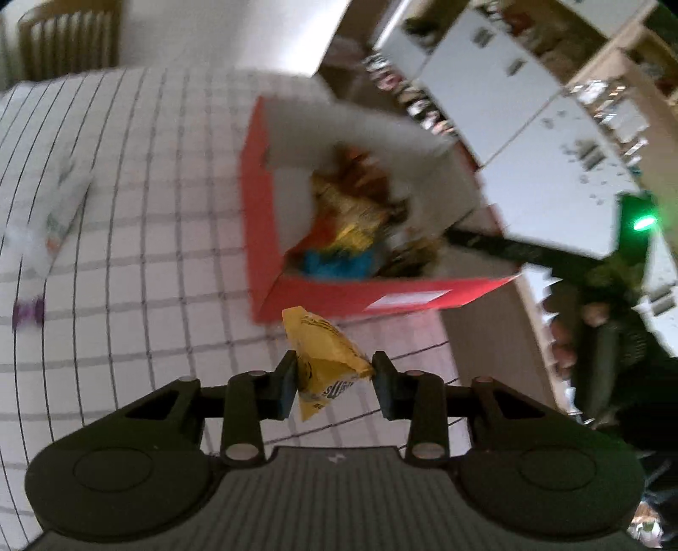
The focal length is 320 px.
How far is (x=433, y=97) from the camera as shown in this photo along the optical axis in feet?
6.604

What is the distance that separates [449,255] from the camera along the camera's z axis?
427mm

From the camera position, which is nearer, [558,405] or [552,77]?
[552,77]

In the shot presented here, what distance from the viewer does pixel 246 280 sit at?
312mm

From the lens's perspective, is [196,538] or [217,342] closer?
[196,538]

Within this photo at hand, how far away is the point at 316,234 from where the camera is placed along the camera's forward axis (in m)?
0.324

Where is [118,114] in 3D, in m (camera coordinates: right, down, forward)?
(-0.310, -0.241, 0.326)

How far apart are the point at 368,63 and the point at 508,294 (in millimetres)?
2139

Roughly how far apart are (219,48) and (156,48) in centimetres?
24.4

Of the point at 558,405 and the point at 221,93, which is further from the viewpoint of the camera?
the point at 558,405

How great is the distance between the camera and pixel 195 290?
0.287m

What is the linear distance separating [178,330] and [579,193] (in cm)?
181.7

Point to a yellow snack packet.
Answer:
[324, 360]

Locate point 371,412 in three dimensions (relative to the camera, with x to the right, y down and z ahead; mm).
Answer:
(37, 132, 305)

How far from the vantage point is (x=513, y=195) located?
5.377 ft

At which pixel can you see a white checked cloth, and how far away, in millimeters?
(127, 212), 286 millimeters

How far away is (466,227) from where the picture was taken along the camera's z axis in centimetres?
39.4

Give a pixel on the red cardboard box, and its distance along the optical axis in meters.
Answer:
(259, 212), 0.266 meters

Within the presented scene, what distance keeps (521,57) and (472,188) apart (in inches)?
71.44

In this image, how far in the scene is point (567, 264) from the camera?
0.612 ft
